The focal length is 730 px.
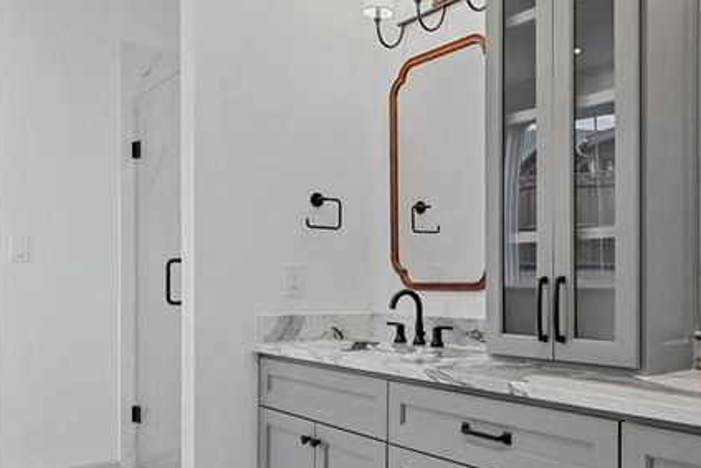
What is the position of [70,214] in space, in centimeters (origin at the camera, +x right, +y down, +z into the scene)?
(-140, -9, 381)

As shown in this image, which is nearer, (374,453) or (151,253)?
(374,453)

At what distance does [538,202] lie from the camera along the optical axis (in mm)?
1972

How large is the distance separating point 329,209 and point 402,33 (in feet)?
2.46

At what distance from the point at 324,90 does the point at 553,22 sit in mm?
1188

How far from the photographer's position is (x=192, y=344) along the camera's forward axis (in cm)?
257

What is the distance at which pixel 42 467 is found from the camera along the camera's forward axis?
3620 mm

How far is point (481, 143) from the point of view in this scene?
256 centimetres

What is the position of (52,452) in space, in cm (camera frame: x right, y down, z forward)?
(-145, 108, 365)

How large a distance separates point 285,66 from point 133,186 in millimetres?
1550

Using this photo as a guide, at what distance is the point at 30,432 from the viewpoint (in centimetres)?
361

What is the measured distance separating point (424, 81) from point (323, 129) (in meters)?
0.44

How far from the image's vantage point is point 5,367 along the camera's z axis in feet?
11.7

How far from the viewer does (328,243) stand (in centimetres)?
292

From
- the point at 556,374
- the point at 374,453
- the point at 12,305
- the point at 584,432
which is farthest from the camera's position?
the point at 12,305

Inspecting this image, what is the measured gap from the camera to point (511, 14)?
6.95ft

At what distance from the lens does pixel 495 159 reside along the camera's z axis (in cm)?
212

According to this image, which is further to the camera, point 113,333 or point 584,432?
point 113,333

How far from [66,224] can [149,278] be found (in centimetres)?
52

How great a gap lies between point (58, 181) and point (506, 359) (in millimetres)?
2639

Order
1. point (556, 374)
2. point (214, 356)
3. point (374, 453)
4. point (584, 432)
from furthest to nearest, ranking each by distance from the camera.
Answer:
point (214, 356) → point (374, 453) → point (556, 374) → point (584, 432)

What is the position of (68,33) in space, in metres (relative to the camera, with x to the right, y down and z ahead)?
(-1.41, -1.01, 3.88)

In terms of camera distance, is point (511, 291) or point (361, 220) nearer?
point (511, 291)
